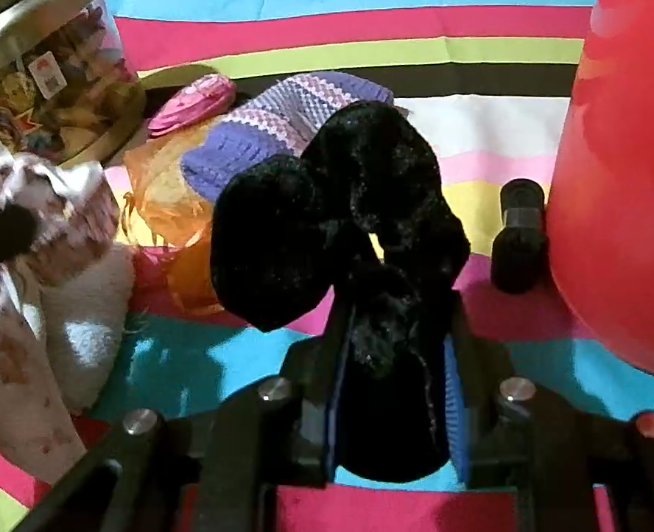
In this image, the spot at <135, 80> is behind the spot at <272, 280> by roughly 0.231 metres.
The spot at <219, 51> has a depth from the camera of 0.387 metres.
The spot at <94, 360> lies at roughly 0.201 metres from the camera.
Between the spot at <510, 1> and the spot at <200, 111>, the object deeper in the scene is the spot at <510, 1>.
From the look of it, the spot at <267, 75> is 0.339 metres from the camera.
